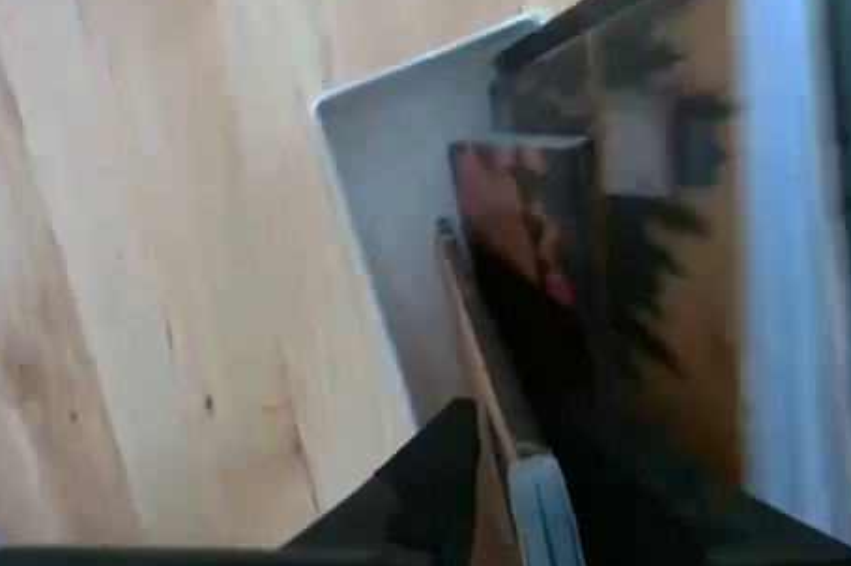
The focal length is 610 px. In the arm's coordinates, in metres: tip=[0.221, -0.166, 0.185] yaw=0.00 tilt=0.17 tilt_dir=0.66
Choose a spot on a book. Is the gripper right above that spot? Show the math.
Book: pixel (502, 396)
Spot straight below the gripper: (517, 419)
Offset right in the image ~ -0.002 m
Offset up in the image ~ 0.002 m
Image right, in the arm's axes = (cos(yaw), sin(yaw)) = (cos(0.00), sin(0.00)) = (1.000, 0.000)
Image up, in the arm's axes = (-sin(yaw), cos(yaw)) = (0.000, 1.000)
Move = offset right * image right + offset up * image up = -0.002 * (1.000, 0.000) + 0.002 * (0.000, 1.000) = (-0.002, 0.002) m
New position = tip + move = (0.221, -0.166) + (-0.002, 0.002) = (0.219, -0.164) m
Distance to move = sqrt((-0.002)**2 + 0.002**2) = 0.003 m
Lined up (within 0.02 m)? 0.003 < 0.02, so yes
